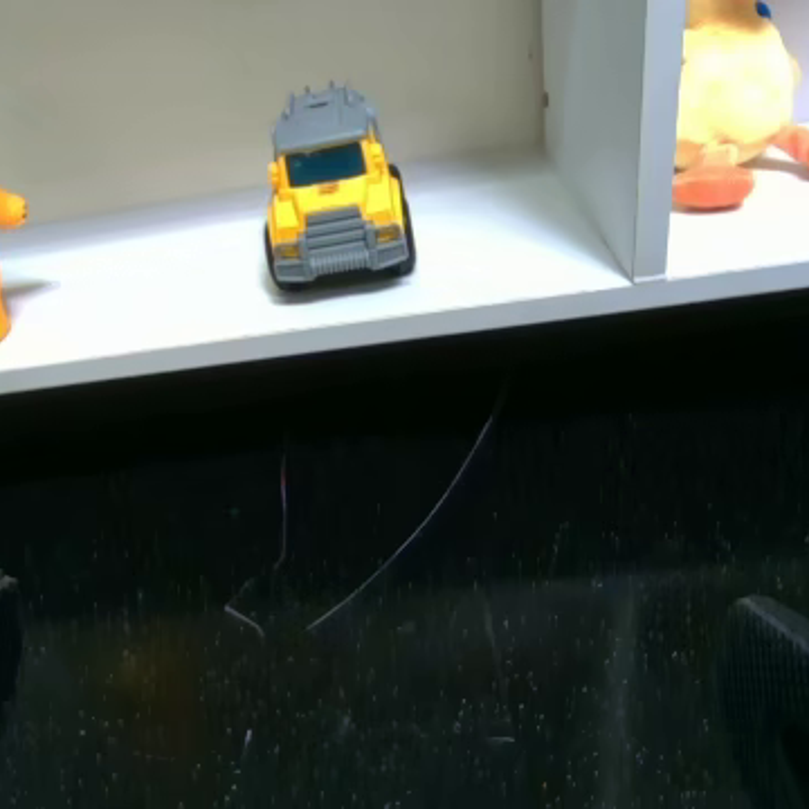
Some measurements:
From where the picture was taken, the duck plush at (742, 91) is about 13 inches away.
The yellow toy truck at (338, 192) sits 12 inches from the camera.
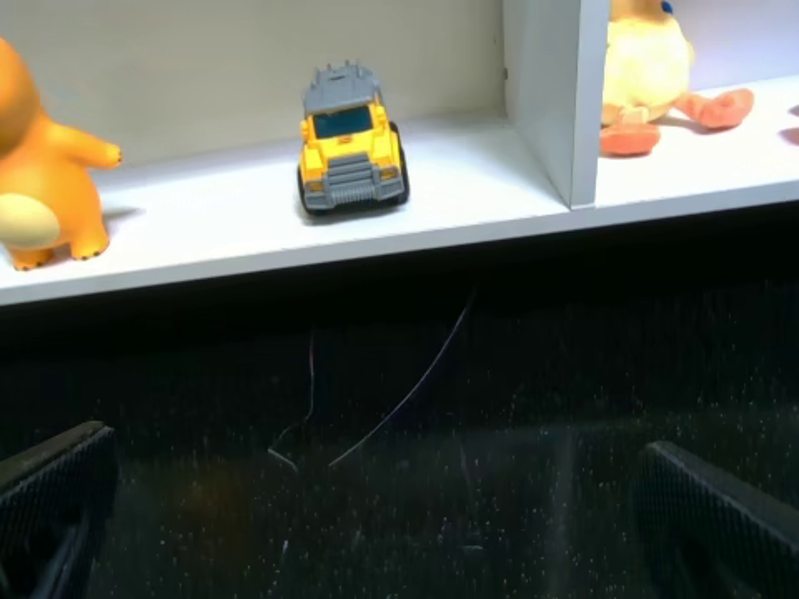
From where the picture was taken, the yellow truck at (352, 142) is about 12 inches away.
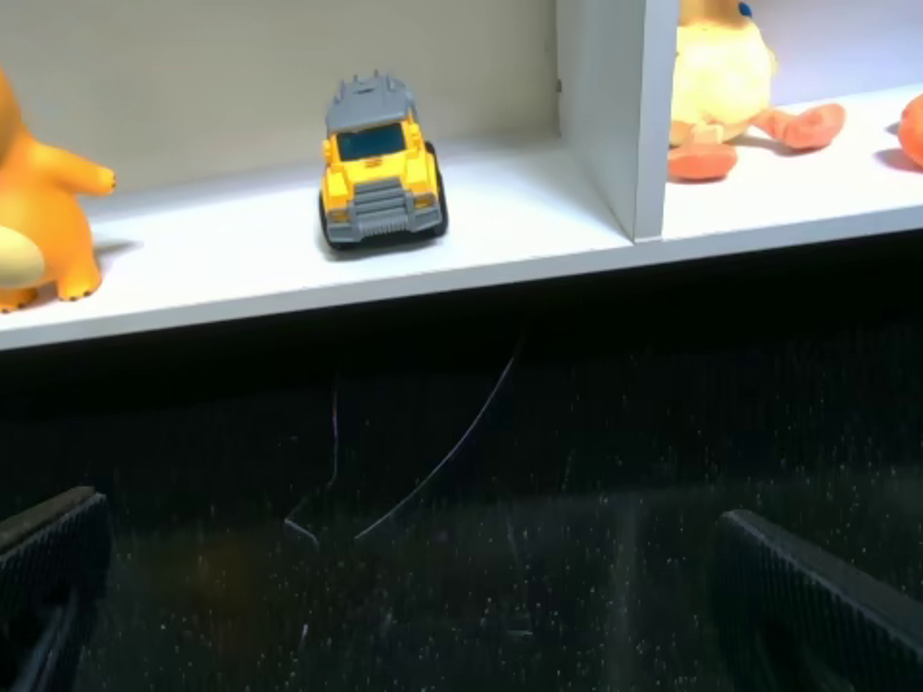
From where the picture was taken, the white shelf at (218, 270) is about 13 inches away.
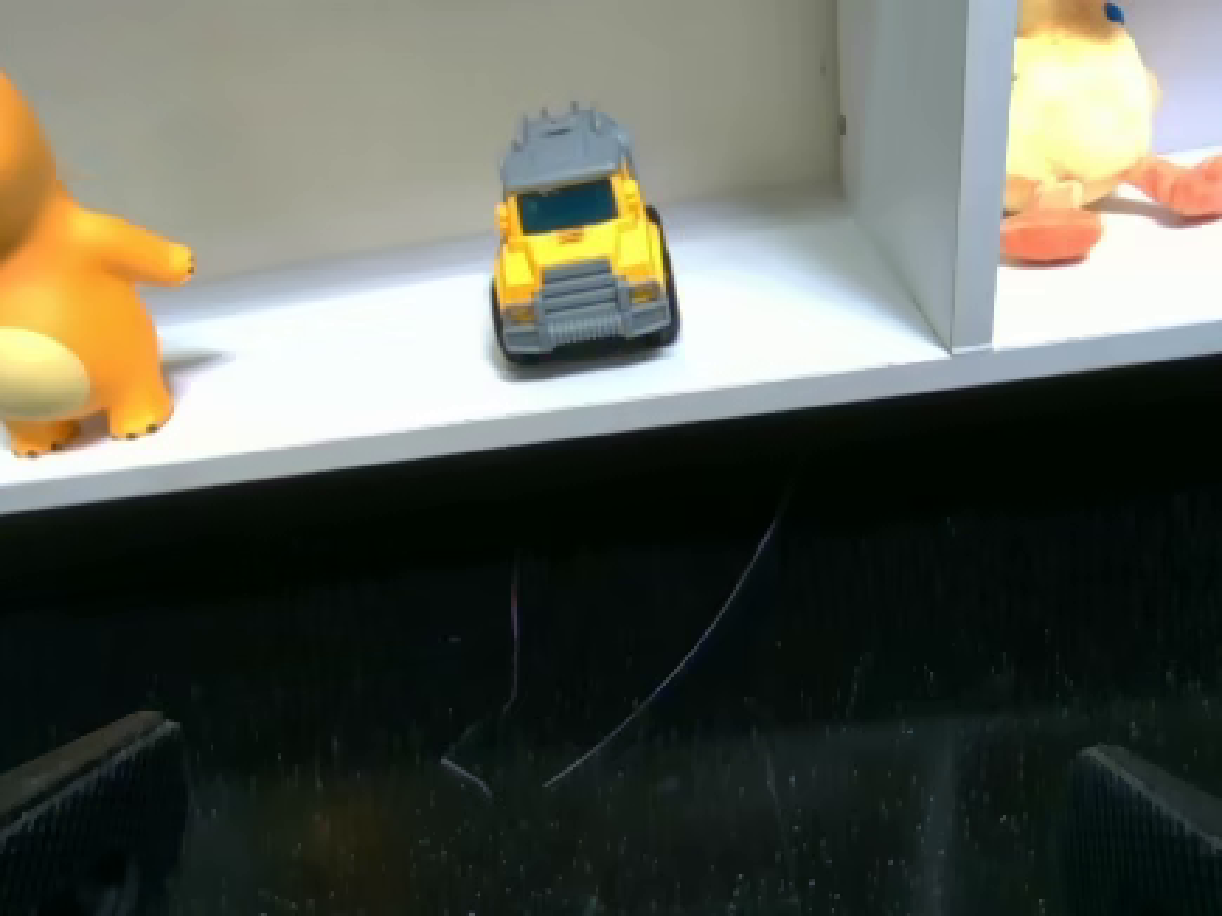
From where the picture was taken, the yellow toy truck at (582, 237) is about 12 inches away.
